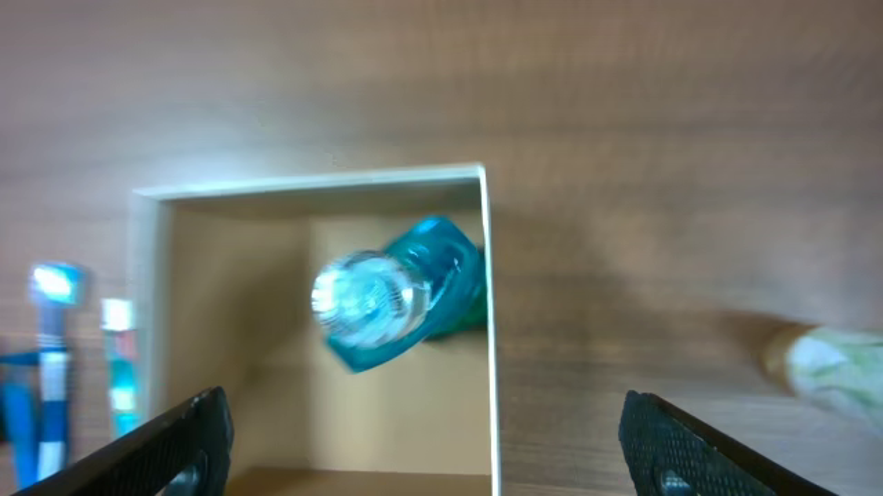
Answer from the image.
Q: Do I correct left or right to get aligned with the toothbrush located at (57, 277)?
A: Left for the toothbrush located at (57, 277).
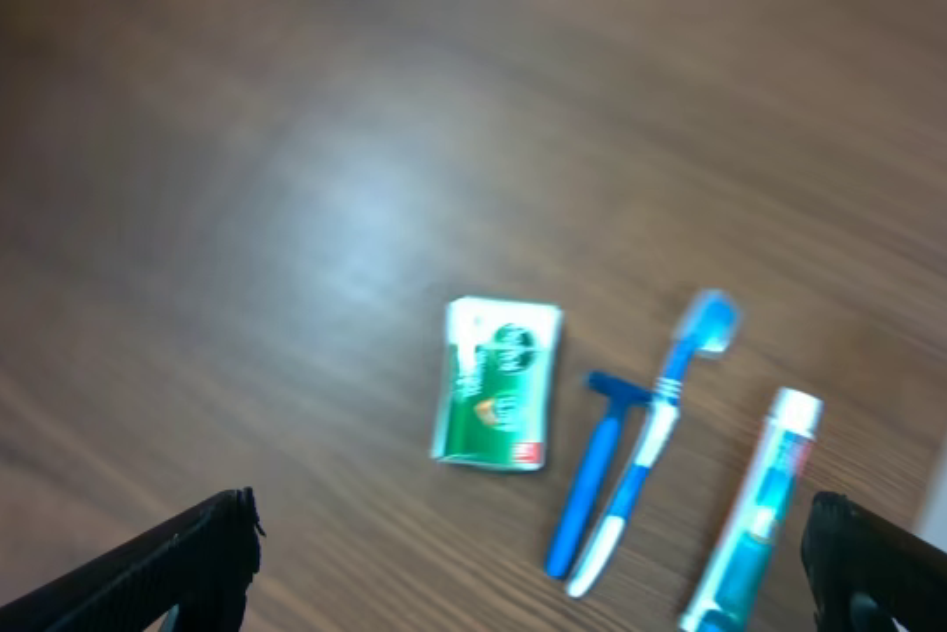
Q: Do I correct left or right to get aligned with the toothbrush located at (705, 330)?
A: Right for the toothbrush located at (705, 330).
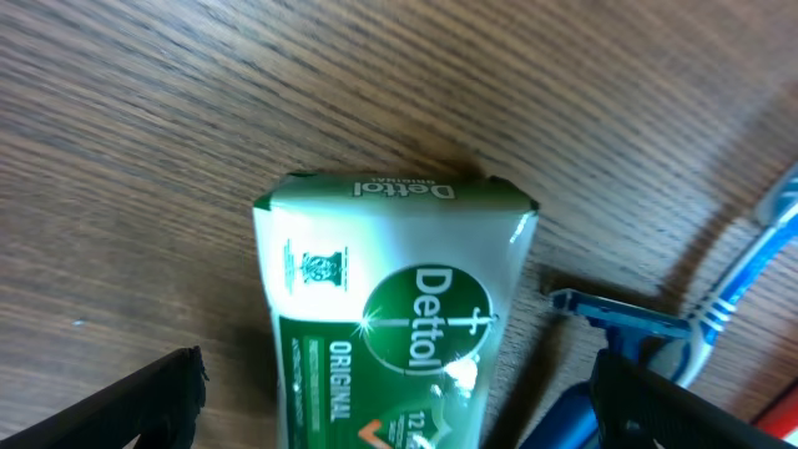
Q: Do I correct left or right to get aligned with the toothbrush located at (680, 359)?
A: Right for the toothbrush located at (680, 359).
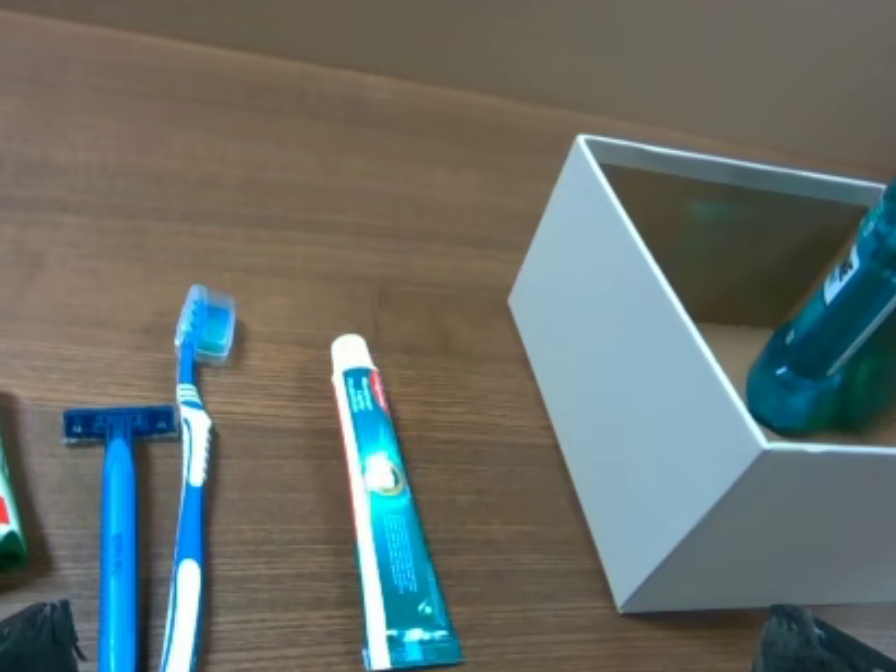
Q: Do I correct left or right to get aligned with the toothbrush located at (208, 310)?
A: Left for the toothbrush located at (208, 310).
